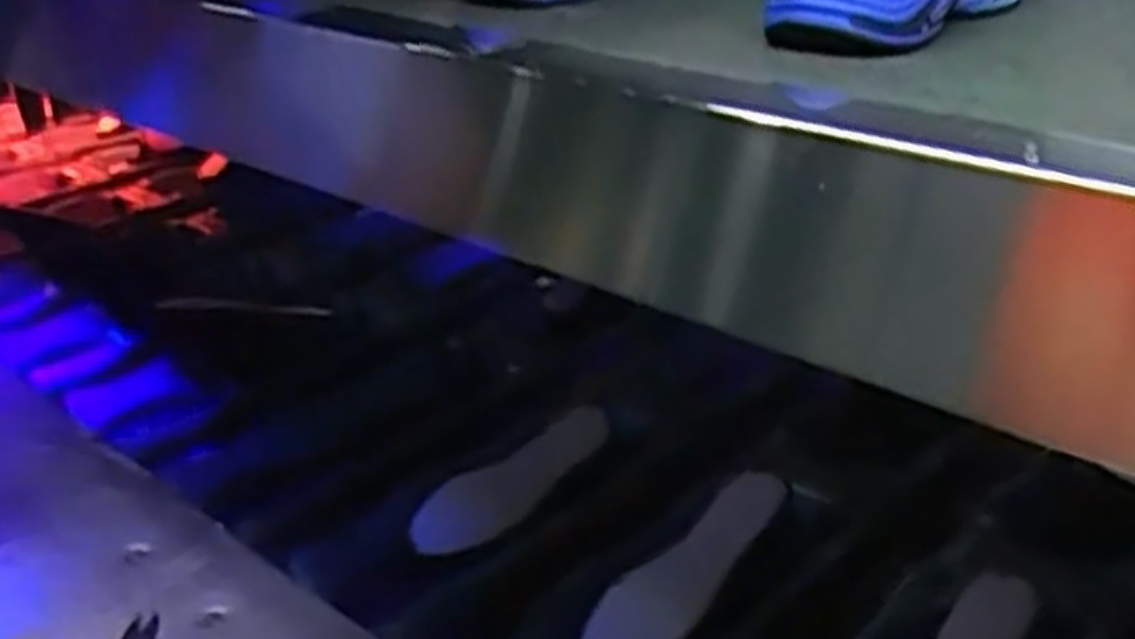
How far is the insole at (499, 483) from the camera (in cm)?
96.1
